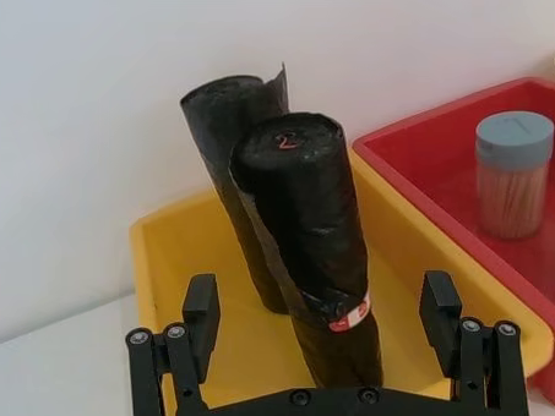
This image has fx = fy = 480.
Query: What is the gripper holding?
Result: Nothing.
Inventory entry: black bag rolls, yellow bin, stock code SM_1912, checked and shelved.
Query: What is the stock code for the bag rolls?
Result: The stock code is SM_1912.
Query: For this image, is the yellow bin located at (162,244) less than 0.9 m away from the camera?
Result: Yep
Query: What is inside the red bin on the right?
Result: It is a clear container of toothpicks with a grey lid.
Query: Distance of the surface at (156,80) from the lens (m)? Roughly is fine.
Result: 0.36 m
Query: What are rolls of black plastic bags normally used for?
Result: They are normally used for lining bins and collecting rubbish.
